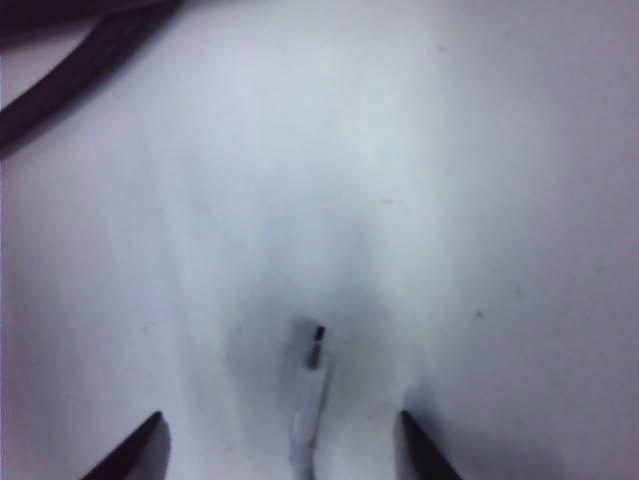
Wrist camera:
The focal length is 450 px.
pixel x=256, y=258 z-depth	11.4 centimetres
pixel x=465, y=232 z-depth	9.5 centimetres
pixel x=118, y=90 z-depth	12.4 centimetres
